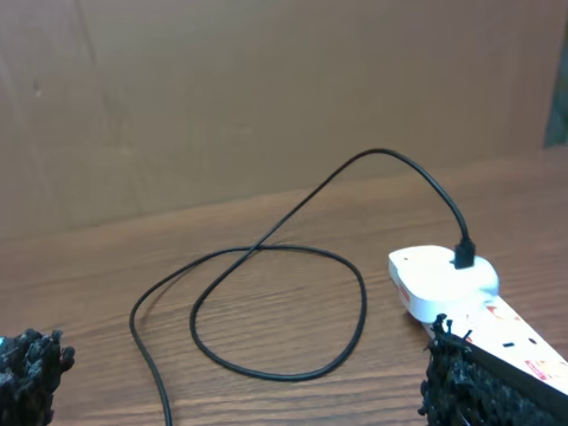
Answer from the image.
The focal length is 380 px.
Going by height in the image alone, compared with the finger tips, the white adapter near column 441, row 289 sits higher.
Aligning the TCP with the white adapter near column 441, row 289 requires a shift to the right.
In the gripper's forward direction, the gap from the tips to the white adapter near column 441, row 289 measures 7 inches.
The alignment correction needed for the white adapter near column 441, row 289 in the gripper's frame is 6 inches to the right and 4 inches down.
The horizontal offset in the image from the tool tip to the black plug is 7 inches to the right.
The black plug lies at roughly 11 inches from the camera.
